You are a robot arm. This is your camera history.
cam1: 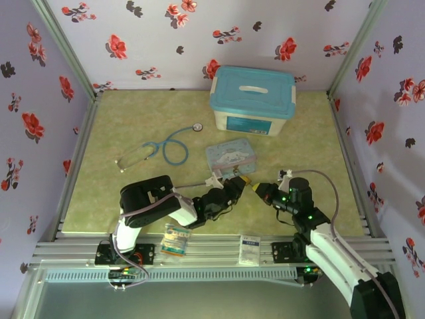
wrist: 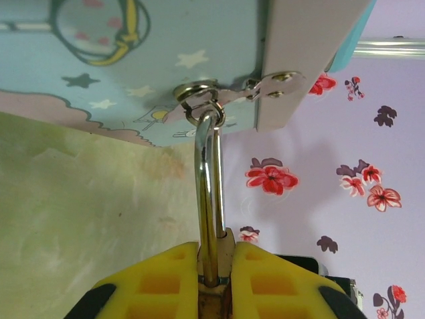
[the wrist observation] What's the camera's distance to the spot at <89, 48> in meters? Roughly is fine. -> 0.05 m
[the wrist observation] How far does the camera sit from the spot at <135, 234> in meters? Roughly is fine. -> 0.22 m
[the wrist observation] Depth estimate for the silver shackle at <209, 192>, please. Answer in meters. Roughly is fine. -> 0.07 m
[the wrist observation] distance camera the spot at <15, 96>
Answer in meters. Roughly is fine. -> 0.06 m
